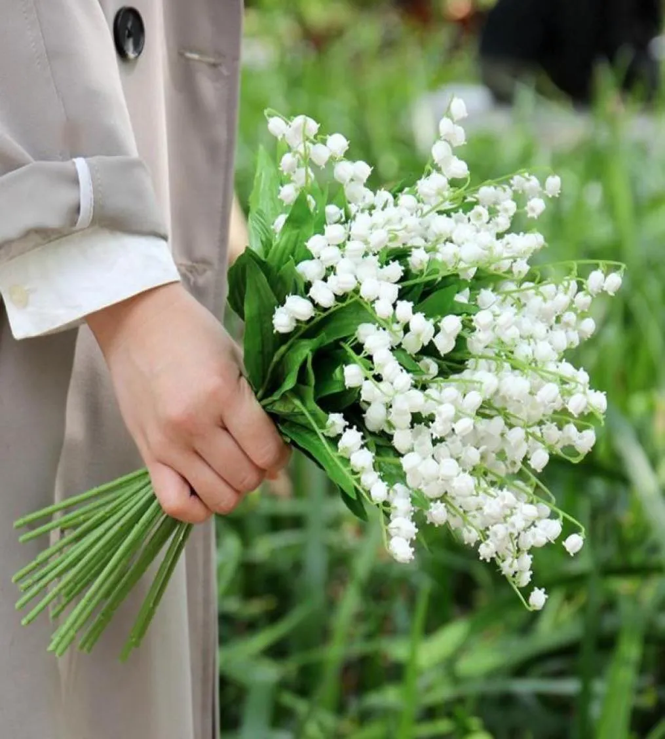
**Give your best guess for how wide the bouquet of white flowers at <379, 369> is. Tell me briefly.**
Around 27.7 centimetres, I'd say.

**What's the camera depth reading for the green stem at <103, 579>? Tell me briefly.**
The depth is 104.2 centimetres.

**Give the depth of the broad green leaf at <259, 325> relative to the camera. Tell me briefly.**
Somewhere near 99.6 centimetres.

